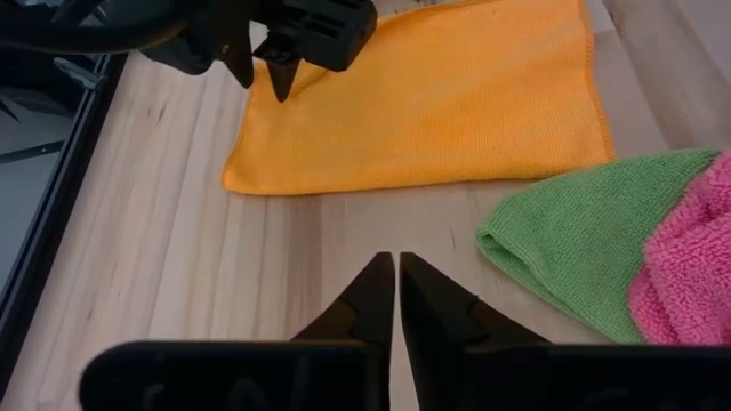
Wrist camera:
Question: Is the distance from the camera to pixel [387, 29] smaller than the distance from the camera to the orange towel at [434, 97]?
Answer: No.

Question: Give me the range from the camera to pixel [113, 277].
Answer: Approx. 320 millimeters.

Question: Is pixel [621, 46] further back in the scene than pixel [647, 167]?
Answer: Yes.

Question: what depth is pixel [313, 32] at
Answer: Approx. 216 millimeters.

